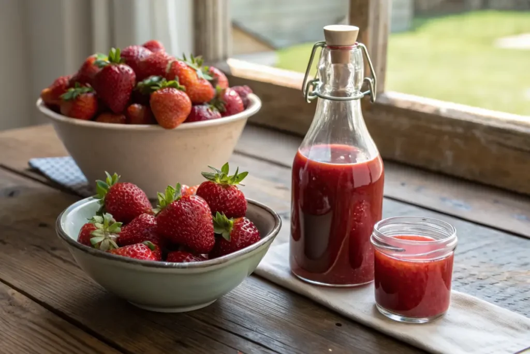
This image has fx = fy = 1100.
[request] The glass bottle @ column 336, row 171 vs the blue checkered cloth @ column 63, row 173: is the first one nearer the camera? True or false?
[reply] True
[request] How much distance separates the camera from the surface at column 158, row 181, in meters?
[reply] 1.044 m
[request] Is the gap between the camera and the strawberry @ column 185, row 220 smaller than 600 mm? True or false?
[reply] False
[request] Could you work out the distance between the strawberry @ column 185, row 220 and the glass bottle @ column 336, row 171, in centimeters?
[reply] 12.9 cm
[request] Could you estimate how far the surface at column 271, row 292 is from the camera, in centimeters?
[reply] 87.8 cm
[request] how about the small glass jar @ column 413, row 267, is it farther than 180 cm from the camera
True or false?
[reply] False
